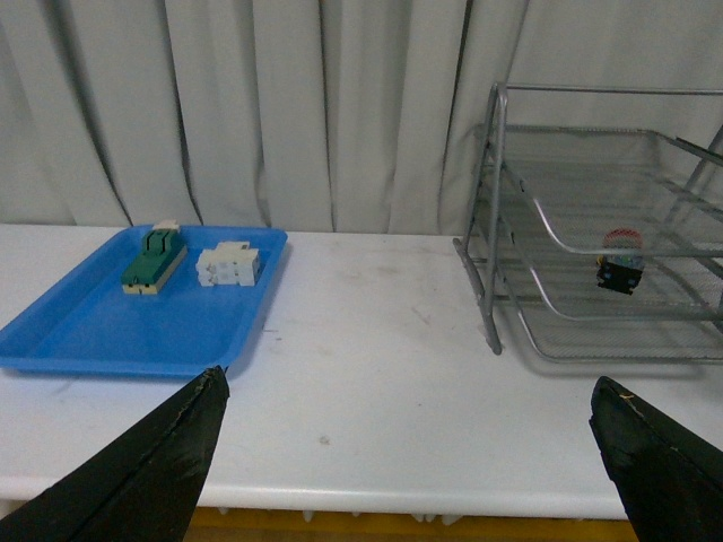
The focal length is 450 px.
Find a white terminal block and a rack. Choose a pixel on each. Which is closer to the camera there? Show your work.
White terminal block: at (228, 265), depth ≈ 60.6 cm
Rack: at (494, 226), depth ≈ 50.1 cm
Depths: 50.1 < 60.6
Closer to the camera: rack
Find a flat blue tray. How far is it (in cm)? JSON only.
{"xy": [68, 328], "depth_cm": 52.8}
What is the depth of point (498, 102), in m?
0.471
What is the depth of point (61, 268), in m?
0.639
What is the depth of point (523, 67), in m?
0.594
